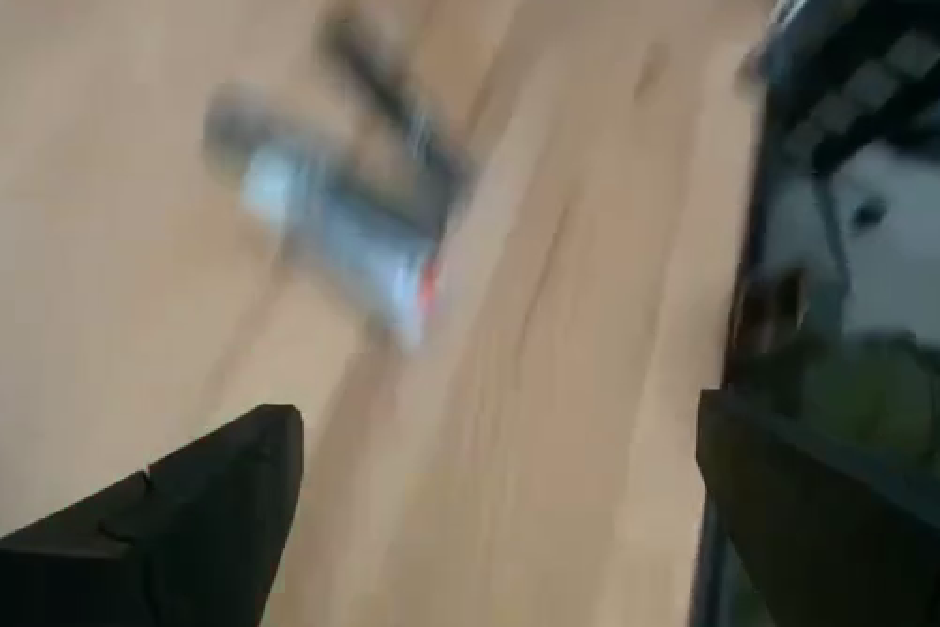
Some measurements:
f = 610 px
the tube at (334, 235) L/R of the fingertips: left
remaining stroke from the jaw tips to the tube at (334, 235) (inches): 7.3
